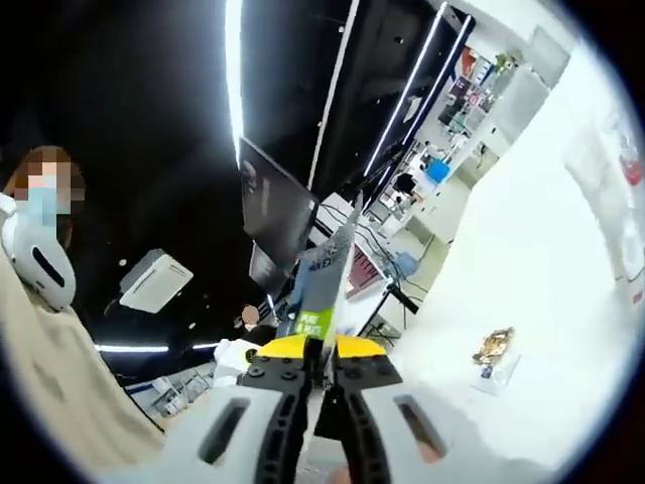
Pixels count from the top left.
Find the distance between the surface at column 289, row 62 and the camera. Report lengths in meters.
About 1.673 m.
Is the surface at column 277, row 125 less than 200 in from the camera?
Yep.
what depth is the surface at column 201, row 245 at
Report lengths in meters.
Approximately 2.766 m.
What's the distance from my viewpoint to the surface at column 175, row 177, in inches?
It's 68.2 in away.
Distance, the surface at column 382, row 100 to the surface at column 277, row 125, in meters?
About 2.516 m.
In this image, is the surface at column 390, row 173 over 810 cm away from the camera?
Nope.
